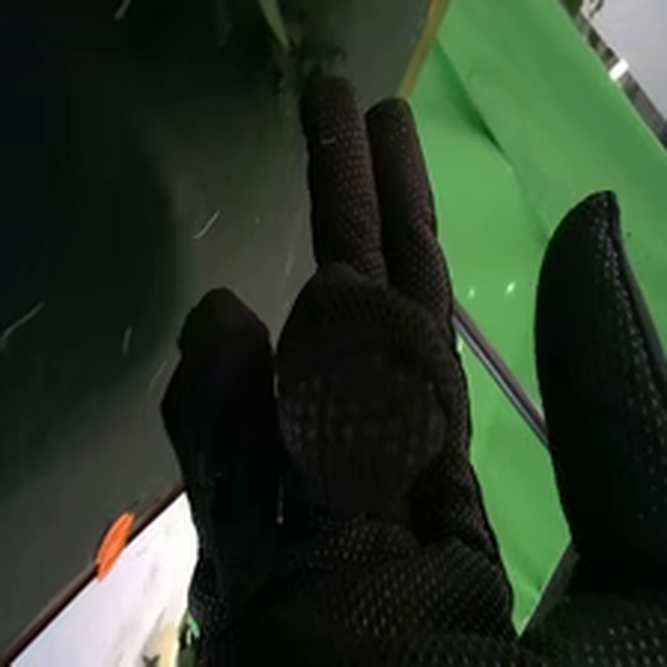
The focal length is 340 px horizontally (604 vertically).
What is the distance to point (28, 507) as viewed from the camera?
0.254 ft

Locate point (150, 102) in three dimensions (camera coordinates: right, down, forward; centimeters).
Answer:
(-3.6, -2.4, 6.4)

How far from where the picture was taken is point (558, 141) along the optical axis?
1.187 meters

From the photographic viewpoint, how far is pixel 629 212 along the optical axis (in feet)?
3.876

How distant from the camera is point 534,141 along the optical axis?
1196 millimetres

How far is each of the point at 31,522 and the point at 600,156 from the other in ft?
5.032

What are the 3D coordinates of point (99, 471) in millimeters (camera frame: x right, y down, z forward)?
(-71, 24, 100)

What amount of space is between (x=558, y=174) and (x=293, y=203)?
133.3 centimetres

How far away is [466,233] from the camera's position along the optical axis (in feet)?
4.233

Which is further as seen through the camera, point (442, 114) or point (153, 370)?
point (442, 114)

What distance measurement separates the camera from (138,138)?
0.065 metres

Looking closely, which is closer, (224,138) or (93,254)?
(93,254)

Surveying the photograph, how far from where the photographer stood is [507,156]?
122.3 centimetres

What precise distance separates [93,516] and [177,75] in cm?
8.7

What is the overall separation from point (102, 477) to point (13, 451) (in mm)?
39

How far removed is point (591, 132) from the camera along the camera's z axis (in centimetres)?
118.0

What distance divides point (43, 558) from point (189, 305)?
0.178 ft

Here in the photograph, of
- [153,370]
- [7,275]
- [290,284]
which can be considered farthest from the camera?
[290,284]

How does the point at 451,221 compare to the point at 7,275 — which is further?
the point at 451,221

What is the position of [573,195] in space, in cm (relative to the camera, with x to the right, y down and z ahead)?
(84.1, -27.2, 118.7)

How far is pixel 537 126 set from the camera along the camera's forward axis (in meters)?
1.193

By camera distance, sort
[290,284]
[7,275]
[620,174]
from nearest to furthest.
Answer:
[7,275]
[290,284]
[620,174]
